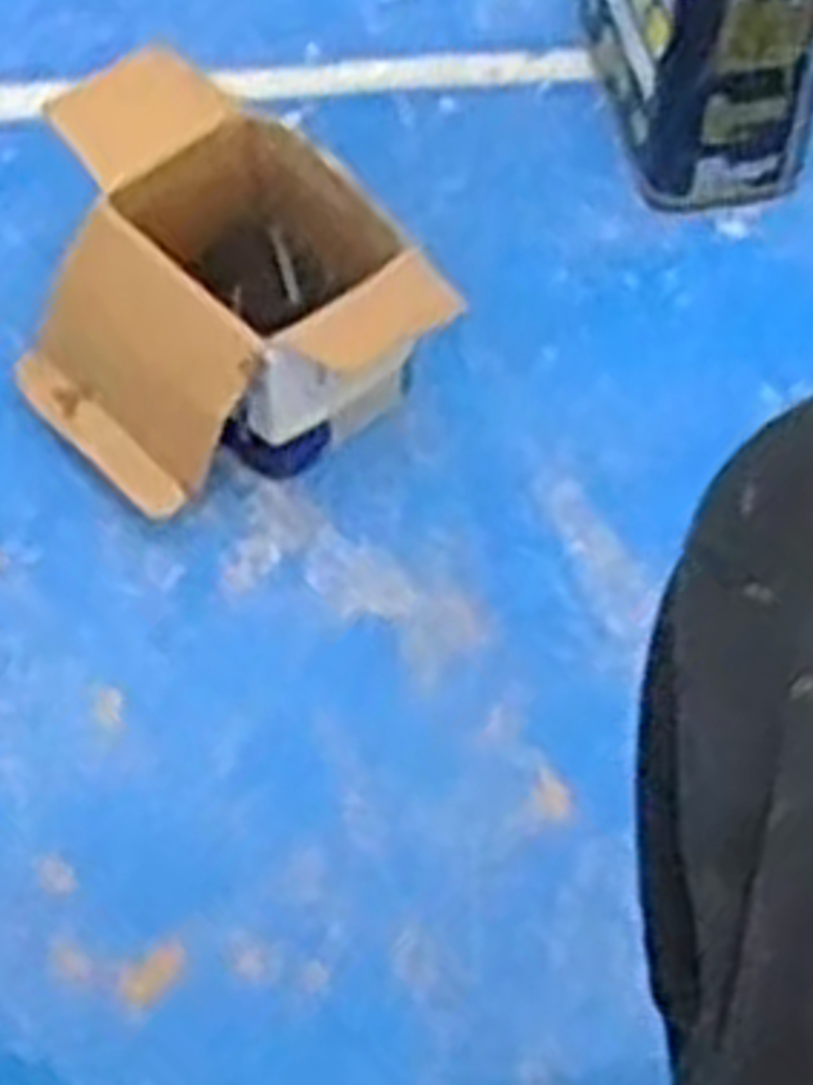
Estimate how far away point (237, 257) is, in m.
0.988
